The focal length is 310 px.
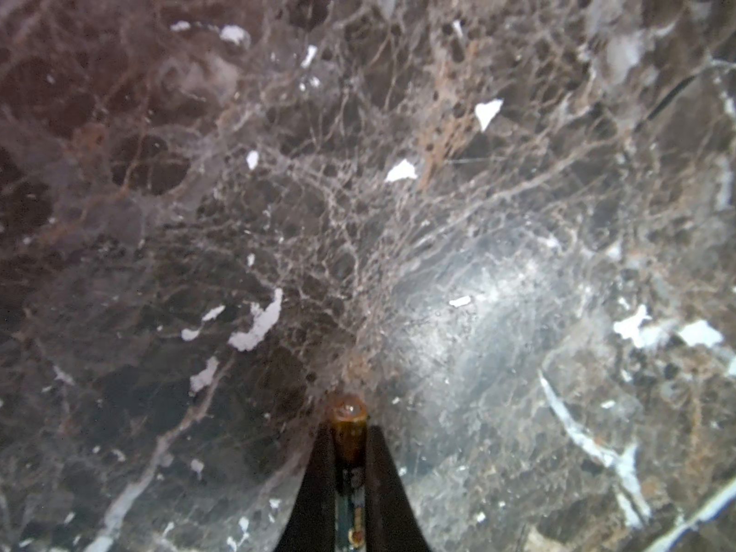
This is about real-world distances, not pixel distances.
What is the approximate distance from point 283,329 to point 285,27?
0.076 metres

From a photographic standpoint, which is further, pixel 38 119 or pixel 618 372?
pixel 618 372

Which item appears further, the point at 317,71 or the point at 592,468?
the point at 592,468

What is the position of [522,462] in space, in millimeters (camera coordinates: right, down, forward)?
(52, 59, 110)

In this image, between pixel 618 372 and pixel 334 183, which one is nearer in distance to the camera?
pixel 334 183

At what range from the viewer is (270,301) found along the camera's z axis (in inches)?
3.50

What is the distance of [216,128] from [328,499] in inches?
3.47

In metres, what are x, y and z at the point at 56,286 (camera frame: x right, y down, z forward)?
(-0.086, 0.003, 0.080)

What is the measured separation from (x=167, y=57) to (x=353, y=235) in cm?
6.4

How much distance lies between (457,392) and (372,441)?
3.2cm

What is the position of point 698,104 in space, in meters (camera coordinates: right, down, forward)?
(0.096, -0.047, 0.095)

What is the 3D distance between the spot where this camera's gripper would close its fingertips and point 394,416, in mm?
17

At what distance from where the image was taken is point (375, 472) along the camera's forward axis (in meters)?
0.075

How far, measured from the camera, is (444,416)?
0.103m

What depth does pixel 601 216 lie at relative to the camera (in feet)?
0.320

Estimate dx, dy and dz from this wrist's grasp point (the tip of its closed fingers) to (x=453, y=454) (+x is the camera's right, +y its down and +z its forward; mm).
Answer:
(35, 7, 11)

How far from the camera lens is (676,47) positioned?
0.091 meters

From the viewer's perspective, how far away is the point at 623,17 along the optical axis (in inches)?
3.45

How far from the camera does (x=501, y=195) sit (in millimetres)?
92

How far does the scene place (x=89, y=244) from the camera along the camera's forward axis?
0.080 m

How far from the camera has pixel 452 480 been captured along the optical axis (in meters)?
0.108

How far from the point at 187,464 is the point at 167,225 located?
6.9 centimetres

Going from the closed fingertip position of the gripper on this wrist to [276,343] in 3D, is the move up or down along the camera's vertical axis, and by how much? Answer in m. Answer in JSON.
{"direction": "up", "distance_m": 0.029}

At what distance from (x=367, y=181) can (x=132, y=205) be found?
0.210ft

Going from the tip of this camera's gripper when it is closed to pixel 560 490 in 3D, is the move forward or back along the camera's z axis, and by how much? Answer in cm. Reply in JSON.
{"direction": "forward", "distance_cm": 1.9}
